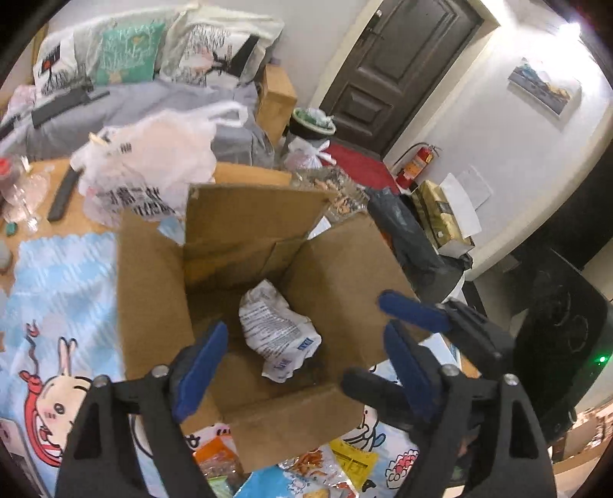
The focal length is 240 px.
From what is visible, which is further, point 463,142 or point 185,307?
point 463,142

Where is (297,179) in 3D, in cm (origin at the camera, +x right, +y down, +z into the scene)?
(-1.8, -16.2, 45.7)

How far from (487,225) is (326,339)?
5.487 ft

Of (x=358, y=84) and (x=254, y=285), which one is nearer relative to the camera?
(x=254, y=285)

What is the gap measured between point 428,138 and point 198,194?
223.2cm

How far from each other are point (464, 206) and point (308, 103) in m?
1.42

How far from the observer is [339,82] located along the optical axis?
1.43 m

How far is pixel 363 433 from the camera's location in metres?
0.26

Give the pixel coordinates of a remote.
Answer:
(63,194)

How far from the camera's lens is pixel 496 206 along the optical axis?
1.21 metres

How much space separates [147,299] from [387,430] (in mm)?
357

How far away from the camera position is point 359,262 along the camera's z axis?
22.9cm

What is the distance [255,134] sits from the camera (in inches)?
31.35

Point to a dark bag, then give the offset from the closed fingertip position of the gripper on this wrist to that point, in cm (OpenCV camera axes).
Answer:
(414, 238), offset (19.9, -7.4, 26.6)

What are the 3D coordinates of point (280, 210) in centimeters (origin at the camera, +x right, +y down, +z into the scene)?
(-2.2, -4.2, 20.0)

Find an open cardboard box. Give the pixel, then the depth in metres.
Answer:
(153, 291), 0.132 metres

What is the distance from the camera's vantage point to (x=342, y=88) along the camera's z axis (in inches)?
58.26

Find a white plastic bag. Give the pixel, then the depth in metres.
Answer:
(153,169), 0.210 metres

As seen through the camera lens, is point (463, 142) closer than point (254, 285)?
No

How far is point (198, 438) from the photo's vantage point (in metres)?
0.18

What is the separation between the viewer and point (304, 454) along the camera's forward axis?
20.3cm

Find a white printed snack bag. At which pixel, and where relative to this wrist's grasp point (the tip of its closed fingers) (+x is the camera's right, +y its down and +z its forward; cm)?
[274, 330], offset (-3.3, 4.1, 11.3)
